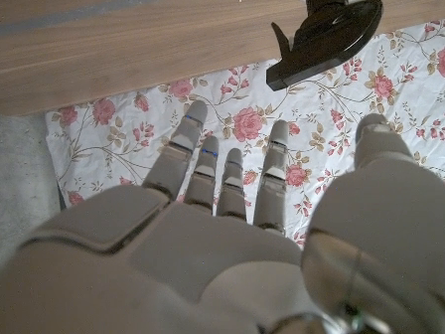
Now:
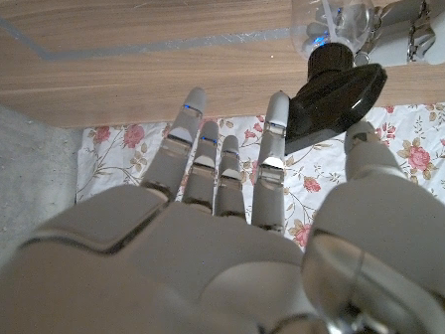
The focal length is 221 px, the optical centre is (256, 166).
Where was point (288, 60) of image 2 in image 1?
[256, 2]
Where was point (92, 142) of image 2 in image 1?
[60, 126]
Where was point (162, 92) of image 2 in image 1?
[128, 58]
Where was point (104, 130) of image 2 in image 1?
[69, 111]
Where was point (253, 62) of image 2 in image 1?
[221, 9]
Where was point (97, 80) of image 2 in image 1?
[53, 53]
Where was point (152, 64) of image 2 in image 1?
[113, 25]
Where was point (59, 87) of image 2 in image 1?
[8, 68]
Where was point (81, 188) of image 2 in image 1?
[62, 175]
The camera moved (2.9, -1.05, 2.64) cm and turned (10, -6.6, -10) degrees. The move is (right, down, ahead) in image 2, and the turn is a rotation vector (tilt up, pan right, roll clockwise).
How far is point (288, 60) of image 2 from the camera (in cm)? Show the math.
Match in image 1: (256, 2)
Lens distortion: small, but non-square pixels can throw off triangulation
Estimated depth ≈ 38.9 cm
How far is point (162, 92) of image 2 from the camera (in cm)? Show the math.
Match in image 1: (128, 58)
Lens distortion: small, but non-square pixels can throw off triangulation
Estimated depth ≈ 46.4 cm
